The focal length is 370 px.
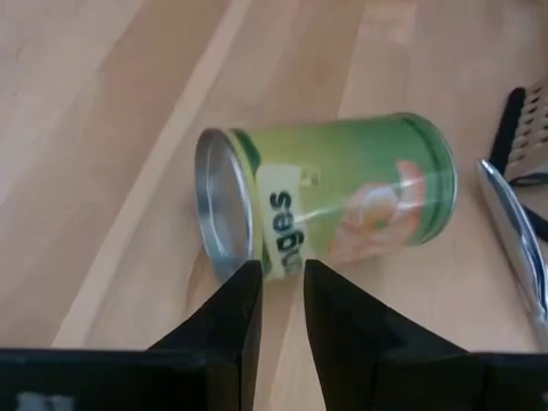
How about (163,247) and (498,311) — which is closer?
(163,247)

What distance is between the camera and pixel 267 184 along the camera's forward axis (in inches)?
5.16

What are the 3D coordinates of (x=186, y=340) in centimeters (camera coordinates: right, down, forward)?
(-1.4, 2.2, 6.0)

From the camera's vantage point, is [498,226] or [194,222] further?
[498,226]

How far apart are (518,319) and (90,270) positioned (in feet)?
0.79

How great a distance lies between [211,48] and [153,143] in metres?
0.08

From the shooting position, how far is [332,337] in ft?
0.26

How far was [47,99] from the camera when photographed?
0.18 metres

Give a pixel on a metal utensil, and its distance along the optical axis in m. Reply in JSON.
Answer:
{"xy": [523, 257], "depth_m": 0.237}

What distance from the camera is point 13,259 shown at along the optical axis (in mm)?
149

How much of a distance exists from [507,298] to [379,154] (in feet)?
0.49

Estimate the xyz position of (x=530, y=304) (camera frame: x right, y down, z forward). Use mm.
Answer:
(153, 59, 231)

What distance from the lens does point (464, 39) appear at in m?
0.34

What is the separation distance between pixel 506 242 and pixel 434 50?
0.17 meters

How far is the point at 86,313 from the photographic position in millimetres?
151

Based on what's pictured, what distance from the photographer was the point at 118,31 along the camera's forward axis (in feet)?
0.71

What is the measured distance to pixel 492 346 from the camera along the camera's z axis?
0.708 feet

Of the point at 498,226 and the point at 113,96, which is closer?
the point at 113,96
